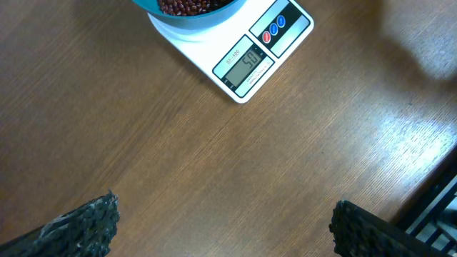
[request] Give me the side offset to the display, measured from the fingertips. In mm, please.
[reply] right by 28 millimetres
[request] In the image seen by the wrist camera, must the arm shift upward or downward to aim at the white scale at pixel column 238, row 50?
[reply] up
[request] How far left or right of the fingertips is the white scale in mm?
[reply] right by 13 millimetres
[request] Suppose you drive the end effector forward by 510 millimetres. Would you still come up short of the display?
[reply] no
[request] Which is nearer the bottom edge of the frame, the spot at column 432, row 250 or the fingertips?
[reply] the spot at column 432, row 250
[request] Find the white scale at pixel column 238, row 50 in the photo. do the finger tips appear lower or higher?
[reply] lower
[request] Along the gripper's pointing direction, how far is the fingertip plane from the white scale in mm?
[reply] about 252 millimetres
